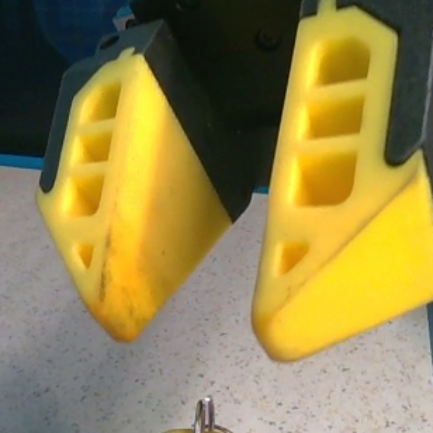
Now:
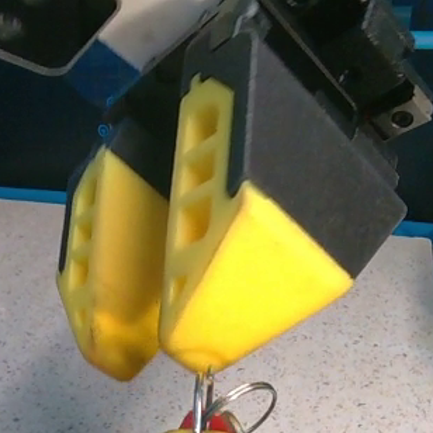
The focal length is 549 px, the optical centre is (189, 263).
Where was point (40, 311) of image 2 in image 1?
[17, 274]
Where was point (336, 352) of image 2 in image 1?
hidden
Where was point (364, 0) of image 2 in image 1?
moved
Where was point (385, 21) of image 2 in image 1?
moved
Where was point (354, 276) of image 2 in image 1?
moved
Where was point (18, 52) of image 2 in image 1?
moved
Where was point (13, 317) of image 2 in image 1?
out of view
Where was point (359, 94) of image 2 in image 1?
moved
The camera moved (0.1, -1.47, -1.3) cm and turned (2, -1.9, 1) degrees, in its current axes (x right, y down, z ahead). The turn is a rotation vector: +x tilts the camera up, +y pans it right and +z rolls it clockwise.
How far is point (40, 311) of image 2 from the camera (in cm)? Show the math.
In image 1: (17, 274)
Lens distortion: small
Corrected for the turn = (17, 274) rotated by (-2, 1.9, -1) degrees = (37, 296)
Disparity in y = 296 - 311 = -15 px
Pixels from centre = 296 - 263 = 33 px
Depth = (focal length * move down - pixels from centre * move ahead) / disparity = (549 * (-1.47) - 33 * (-1.3)) / (-15) = (-807.03 - (-42.9)) / (-15) = -764.13 / (-15) = 50.9 cm
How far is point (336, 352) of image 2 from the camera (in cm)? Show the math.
In image 1: hidden, so can't triangulate
Depth: about 44.2 cm
